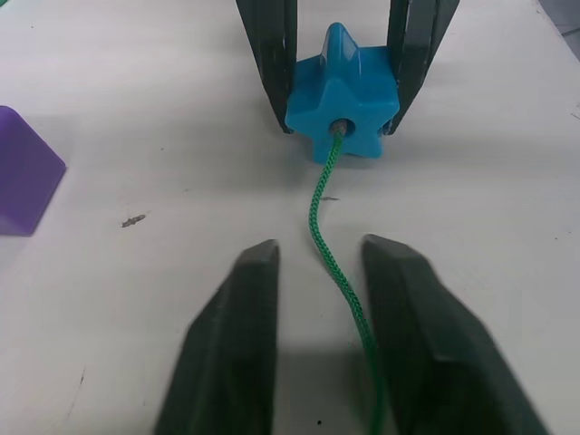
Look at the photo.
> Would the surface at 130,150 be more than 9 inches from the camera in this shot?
no
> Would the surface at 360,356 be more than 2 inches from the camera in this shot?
yes
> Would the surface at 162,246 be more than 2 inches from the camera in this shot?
yes
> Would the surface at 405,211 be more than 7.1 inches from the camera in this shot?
no
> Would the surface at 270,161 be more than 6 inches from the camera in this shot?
no
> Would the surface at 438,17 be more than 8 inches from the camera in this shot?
no
